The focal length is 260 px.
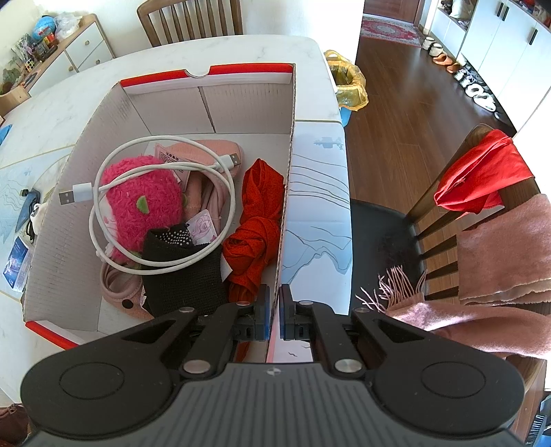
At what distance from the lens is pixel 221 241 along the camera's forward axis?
8.52 inches

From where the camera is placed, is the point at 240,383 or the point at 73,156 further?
the point at 73,156

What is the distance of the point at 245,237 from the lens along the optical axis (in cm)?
21.7

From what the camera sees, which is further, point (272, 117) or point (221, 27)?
point (221, 27)

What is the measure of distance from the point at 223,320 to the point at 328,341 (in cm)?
3.6

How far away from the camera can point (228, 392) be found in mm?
47

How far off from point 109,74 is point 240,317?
2.156 ft

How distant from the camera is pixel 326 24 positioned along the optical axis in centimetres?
93.4

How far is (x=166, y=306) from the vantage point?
0.19 metres

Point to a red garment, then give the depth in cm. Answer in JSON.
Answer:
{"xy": [479, 175], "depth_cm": 33.1}

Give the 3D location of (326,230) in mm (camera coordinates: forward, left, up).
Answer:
(270, -56, 0)

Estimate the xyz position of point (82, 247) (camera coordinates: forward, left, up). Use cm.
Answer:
(21.6, 20.1, -1.8)

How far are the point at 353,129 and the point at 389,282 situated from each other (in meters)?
1.00

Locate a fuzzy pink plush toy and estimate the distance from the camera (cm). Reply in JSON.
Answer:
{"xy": [145, 203], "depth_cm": 18.3}

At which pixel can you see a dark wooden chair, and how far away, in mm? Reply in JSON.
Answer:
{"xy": [429, 194], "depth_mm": 520}

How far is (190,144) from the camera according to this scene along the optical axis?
254 millimetres

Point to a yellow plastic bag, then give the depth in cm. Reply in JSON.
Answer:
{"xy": [348, 86], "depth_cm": 102.6}

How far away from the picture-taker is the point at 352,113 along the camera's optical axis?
1.32 metres

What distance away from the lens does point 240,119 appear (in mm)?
297

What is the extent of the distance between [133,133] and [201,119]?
0.10 meters

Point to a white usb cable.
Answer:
(162, 203)

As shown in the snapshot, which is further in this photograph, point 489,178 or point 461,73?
point 461,73

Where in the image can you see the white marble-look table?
(62, 113)
